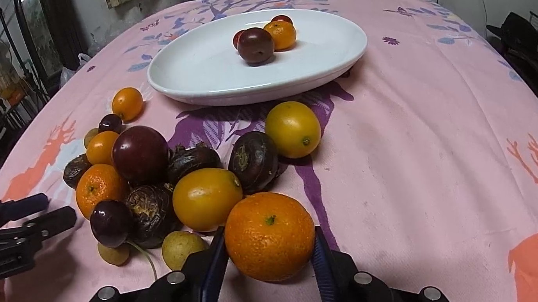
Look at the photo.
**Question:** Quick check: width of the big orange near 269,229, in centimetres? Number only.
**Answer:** 4.1

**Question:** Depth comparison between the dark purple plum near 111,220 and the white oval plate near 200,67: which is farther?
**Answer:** white oval plate

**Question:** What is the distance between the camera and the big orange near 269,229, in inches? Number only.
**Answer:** 4.0

